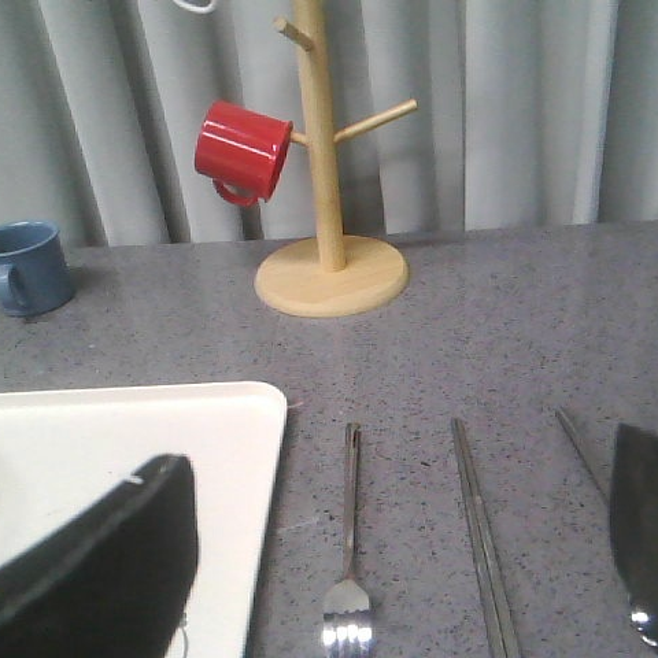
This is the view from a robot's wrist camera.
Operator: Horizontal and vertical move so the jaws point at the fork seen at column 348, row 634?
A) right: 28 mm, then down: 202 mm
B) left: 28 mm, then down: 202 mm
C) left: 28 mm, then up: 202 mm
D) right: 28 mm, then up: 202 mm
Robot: B) left: 28 mm, then down: 202 mm
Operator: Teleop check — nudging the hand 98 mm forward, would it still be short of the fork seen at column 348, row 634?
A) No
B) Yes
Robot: B) Yes
